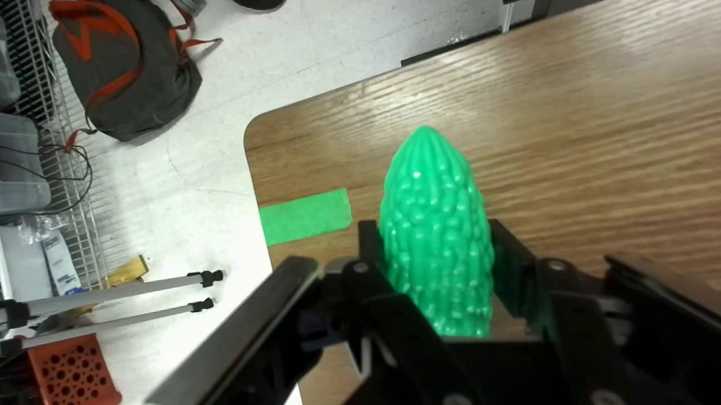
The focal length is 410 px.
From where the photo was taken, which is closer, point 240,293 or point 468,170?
point 468,170

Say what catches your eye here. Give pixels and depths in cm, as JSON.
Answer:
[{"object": "floor", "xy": [225, 168], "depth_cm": 105.8}]

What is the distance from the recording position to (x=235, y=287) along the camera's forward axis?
3.512 feet

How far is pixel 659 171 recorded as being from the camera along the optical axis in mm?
199

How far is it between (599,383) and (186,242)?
1157 millimetres

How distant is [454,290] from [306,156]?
13.6 cm

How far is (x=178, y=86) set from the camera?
1028 mm

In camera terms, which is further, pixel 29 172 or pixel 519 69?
pixel 29 172

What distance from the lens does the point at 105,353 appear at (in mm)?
1214

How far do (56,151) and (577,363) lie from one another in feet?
4.512

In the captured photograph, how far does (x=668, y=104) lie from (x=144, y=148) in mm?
1196

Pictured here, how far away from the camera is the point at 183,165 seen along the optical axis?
1.096m

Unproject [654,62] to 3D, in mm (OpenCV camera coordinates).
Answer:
(140, -68, 197)

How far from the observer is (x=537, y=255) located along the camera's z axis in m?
0.217

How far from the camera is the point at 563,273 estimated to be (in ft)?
0.401

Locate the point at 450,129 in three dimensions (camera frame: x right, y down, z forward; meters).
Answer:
(0.049, -0.041, 0.226)

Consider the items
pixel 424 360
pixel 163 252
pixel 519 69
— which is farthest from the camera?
pixel 163 252

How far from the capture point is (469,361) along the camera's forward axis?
89 millimetres
